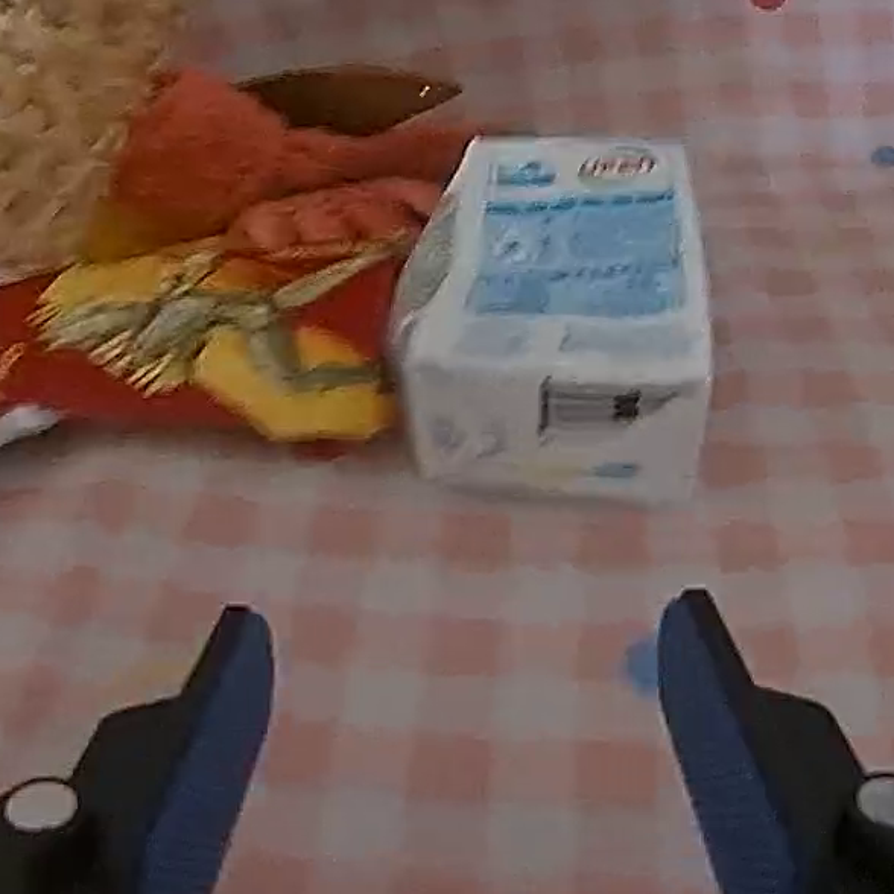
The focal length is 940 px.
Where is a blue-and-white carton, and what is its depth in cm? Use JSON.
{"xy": [552, 330], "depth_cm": 20.8}
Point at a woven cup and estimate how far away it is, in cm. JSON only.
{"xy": [50, 70], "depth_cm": 26.9}
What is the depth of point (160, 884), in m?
0.07
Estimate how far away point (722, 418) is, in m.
0.24
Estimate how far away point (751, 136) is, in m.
0.36
